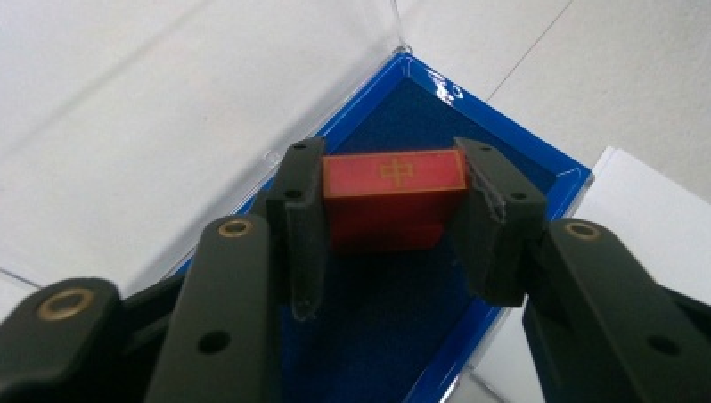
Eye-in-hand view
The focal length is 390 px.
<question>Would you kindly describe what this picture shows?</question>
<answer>A dark two-fingered gripper holds a red block above a blue tray on a pale surface, with something white and flat to the right.</answer>
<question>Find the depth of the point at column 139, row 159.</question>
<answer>0.151 m</answer>
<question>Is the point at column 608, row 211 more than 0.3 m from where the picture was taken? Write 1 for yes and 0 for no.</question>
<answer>0</answer>
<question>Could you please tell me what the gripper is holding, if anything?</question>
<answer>The gripper is holding a red block with a gold-coloured character on it.</answer>
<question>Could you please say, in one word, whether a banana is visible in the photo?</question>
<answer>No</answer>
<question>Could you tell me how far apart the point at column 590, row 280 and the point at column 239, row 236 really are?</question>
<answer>0.062 m</answer>
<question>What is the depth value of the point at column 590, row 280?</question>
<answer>0.062 m</answer>
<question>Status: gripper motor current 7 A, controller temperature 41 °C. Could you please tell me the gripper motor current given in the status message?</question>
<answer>7 A</answer>
